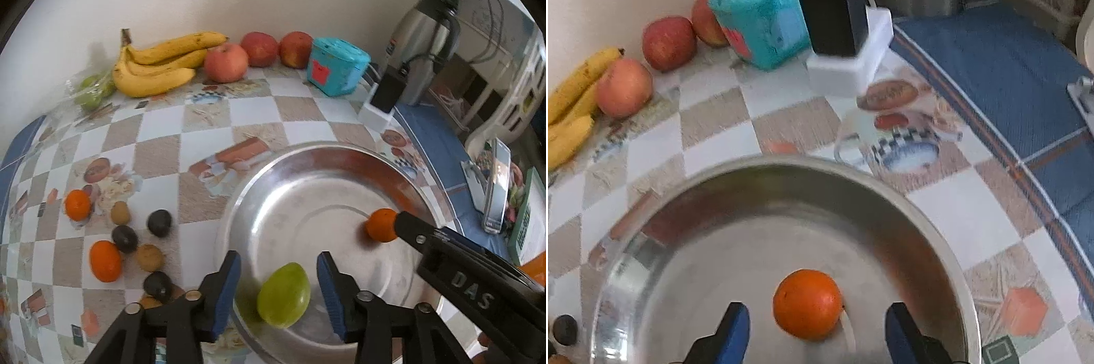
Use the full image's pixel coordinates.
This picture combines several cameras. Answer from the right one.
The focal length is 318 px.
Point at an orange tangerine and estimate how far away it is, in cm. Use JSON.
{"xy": [807, 312], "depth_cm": 15.0}
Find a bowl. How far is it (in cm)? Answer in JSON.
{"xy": [946, 271], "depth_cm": 14.1}
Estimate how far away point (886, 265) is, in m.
0.177
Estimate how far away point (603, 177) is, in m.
0.276
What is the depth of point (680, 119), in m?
0.283
